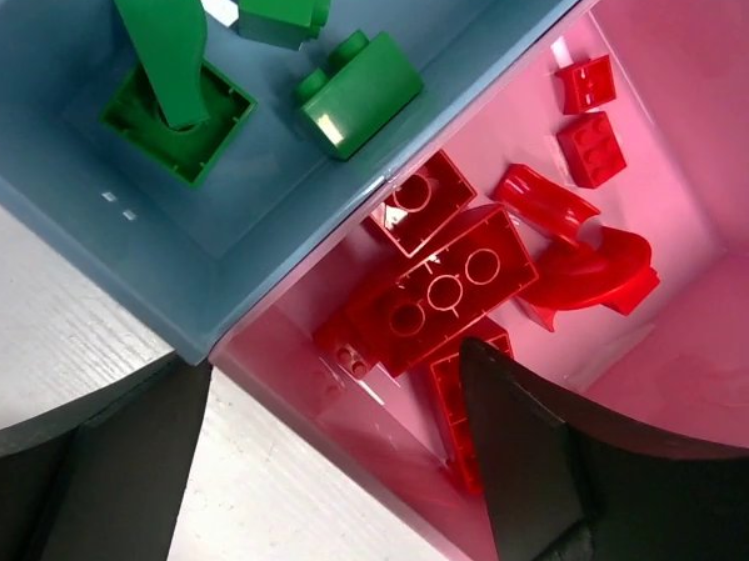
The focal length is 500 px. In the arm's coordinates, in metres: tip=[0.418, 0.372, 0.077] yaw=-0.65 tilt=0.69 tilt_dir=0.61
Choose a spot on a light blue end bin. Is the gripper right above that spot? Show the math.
Light blue end bin: at (41, 54)
Going straight down, the gripper lands at: (313, 316)
Gap right in the image ≈ -0.067 m
Gap up in the image ≈ 0.080 m
Image right, in the arm's axes = (cos(yaw), sin(yaw)) = (cos(-0.65), sin(-0.65)) = (0.796, -0.605)
Image up, in the arm's axes = (-sin(yaw), cos(yaw)) = (0.605, 0.796)
Move = gap right × image right + gap up × image up = -0.067 × (0.796, -0.605) + 0.080 × (0.605, 0.796) = (-0.005, 0.104) m
New position = tip + move = (0.418, 0.372) + (-0.005, 0.104) = (0.413, 0.476) m
Length of the move = √((-0.005)² + 0.104²) = 0.104 m
Lined up (within 0.02 m)? 0.104 ≥ 0.02, so no
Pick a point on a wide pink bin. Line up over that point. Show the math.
Wide pink bin: at (667, 364)
Going straight down, the gripper lands at: (313, 316)
Gap right in the image ≈ 0.140 m
Gap up in the image ≈ -0.024 m
Image right, in the arm's axes = (cos(yaw), sin(yaw)) = (cos(-0.65), sin(-0.65)) = (0.796, -0.605)
Image up, in the arm's axes = (-sin(yaw), cos(yaw)) = (0.605, 0.796)
Move = gap right × image right + gap up × image up = 0.140 × (0.796, -0.605) + (-0.024) × (0.605, 0.796) = (0.097, -0.104) m
New position = tip + move = (0.418, 0.372) + (0.097, -0.104) = (0.515, 0.268) m
Length of the move = √(0.097² + (-0.104)²) = 0.142 m
Already lined up (within 0.02 m)? 0.142 ≥ 0.02, so no
